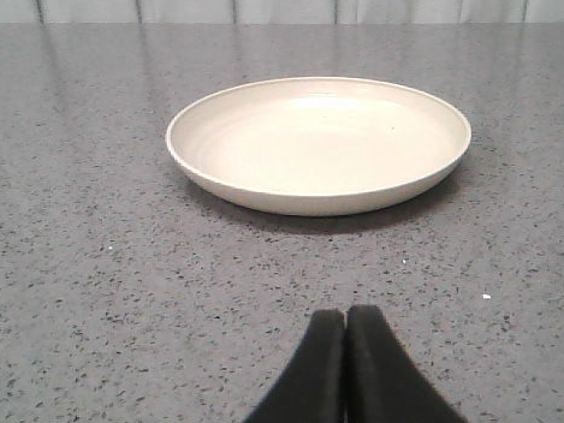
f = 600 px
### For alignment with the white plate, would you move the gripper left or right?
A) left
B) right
A)

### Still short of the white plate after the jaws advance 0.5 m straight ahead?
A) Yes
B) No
B)

